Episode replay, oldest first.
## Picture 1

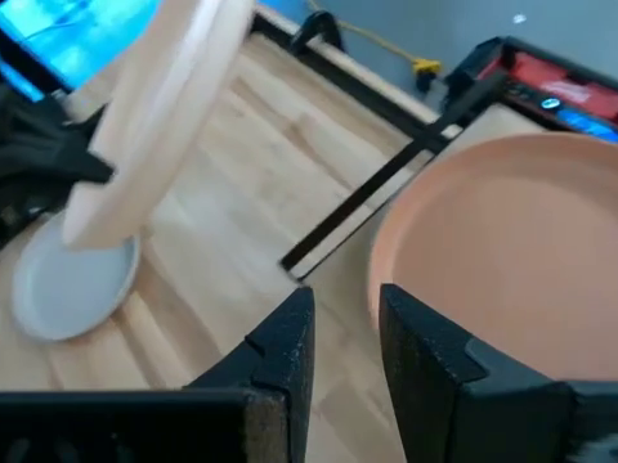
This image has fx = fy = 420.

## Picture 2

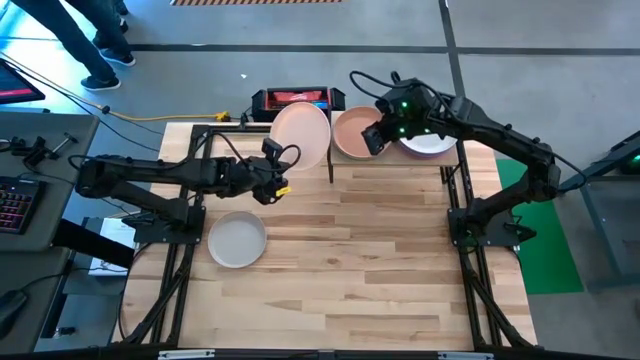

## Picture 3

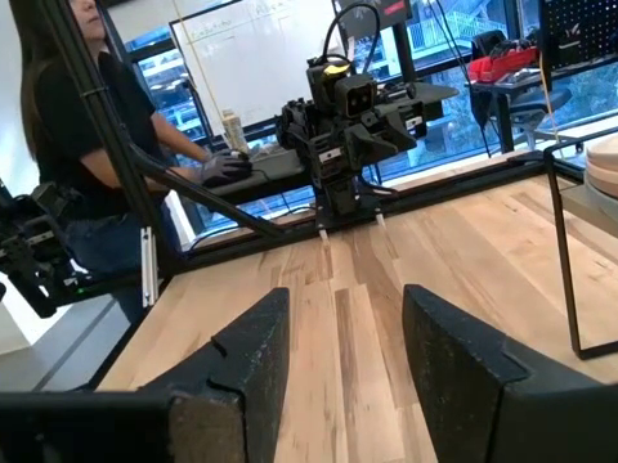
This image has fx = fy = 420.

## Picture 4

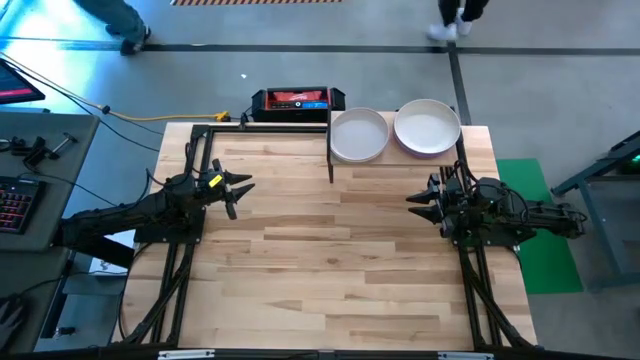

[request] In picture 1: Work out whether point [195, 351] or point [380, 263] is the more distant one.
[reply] point [195, 351]
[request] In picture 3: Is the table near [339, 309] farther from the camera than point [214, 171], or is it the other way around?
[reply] point [214, 171]
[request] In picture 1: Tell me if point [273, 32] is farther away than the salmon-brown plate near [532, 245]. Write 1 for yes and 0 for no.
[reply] 1
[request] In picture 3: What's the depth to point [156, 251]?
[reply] approximately 31.5 inches
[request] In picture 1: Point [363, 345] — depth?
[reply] approximately 16.2 inches
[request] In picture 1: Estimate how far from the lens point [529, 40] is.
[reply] approximately 60.1 inches
